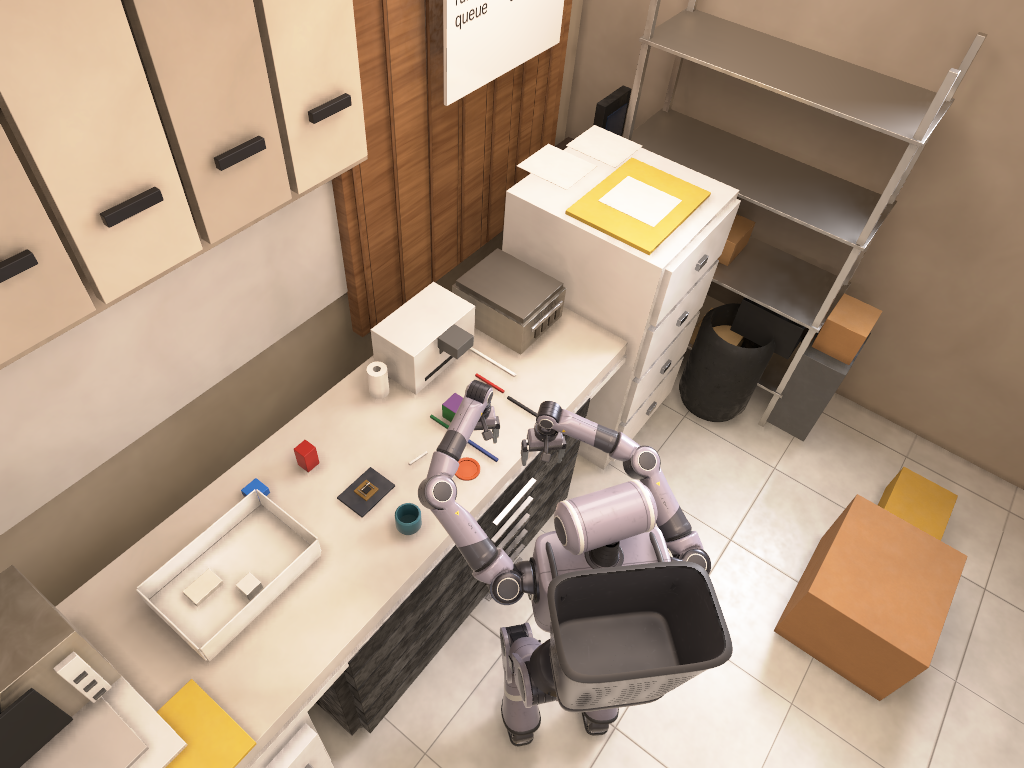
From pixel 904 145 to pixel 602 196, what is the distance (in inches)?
51.52

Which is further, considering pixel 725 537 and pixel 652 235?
pixel 725 537

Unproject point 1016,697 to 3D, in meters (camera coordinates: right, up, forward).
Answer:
(2.007, -1.247, 2.840)

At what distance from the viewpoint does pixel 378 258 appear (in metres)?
2.861

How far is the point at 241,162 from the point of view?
71.22 inches

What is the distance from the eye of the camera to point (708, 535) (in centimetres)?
322.3

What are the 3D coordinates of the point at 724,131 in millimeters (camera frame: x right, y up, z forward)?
(973, 1157, 3270)

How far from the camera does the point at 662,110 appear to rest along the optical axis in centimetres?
335.8

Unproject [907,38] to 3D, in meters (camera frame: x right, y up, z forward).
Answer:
(1.491, 1.303, 2.692)

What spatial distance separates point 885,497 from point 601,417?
1387 mm

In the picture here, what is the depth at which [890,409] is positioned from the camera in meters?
3.696

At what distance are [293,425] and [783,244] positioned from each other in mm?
2487

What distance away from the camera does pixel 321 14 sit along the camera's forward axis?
178.2cm

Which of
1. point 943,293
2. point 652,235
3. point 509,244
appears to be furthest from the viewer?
point 943,293

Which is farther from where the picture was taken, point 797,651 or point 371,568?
point 797,651

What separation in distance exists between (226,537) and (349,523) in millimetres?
357

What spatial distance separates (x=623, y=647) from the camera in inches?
70.00

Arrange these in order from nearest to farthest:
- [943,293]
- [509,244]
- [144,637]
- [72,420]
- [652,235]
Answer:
[144,637]
[72,420]
[652,235]
[509,244]
[943,293]

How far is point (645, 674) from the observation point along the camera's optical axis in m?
1.490

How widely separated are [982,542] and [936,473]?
1.253 feet

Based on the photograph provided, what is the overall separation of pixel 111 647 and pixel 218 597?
28.6 cm

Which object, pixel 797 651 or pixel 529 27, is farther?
pixel 797 651

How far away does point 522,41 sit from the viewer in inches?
105.15
